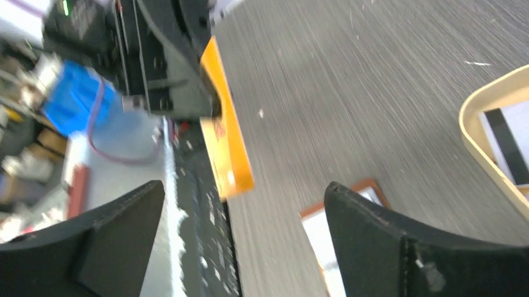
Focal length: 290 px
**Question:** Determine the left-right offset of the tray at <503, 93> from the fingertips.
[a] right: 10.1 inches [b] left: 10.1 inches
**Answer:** a

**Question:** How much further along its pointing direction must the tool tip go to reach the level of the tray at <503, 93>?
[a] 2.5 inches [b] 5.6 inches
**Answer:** b

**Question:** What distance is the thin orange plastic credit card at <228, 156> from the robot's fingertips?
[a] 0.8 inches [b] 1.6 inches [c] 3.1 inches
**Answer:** a

